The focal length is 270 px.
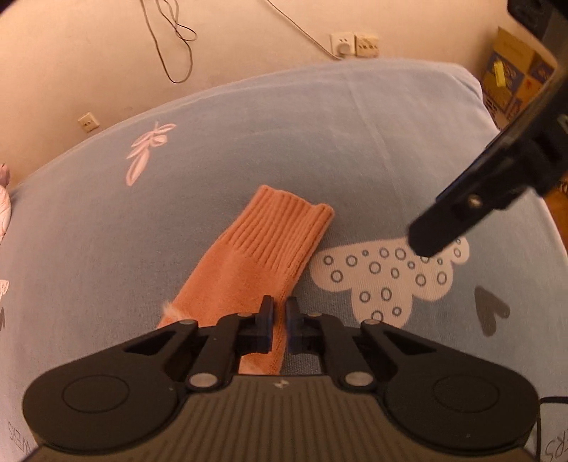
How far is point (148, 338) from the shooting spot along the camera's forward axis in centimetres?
8.0

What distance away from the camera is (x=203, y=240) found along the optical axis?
0.860ft

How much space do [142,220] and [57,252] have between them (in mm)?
191

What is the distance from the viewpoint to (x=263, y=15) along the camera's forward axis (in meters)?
0.704

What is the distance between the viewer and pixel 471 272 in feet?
0.656

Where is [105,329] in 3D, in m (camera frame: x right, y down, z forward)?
(-0.194, 0.099, 0.235)

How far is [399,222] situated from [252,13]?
0.940 m

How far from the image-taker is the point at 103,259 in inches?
11.08

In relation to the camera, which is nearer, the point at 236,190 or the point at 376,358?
the point at 376,358

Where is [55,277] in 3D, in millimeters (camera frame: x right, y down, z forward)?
(-336, 55, 288)

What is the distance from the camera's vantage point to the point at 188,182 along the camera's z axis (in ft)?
1.001

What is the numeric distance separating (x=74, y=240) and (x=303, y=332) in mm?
381

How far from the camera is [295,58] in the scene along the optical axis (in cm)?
90.2

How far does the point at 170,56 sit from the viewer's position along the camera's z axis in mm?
762

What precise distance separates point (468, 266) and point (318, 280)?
5.69 inches

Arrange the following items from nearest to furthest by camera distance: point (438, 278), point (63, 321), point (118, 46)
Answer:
1. point (438, 278)
2. point (63, 321)
3. point (118, 46)

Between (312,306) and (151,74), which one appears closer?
(312,306)

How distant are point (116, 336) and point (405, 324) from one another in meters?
0.279

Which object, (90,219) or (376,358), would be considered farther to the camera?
(90,219)

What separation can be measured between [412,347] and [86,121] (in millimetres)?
1323

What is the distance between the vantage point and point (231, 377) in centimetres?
6.3

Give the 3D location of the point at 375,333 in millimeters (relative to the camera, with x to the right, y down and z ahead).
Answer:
(33, 33, 86)

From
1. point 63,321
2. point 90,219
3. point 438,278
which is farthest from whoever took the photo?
point 90,219
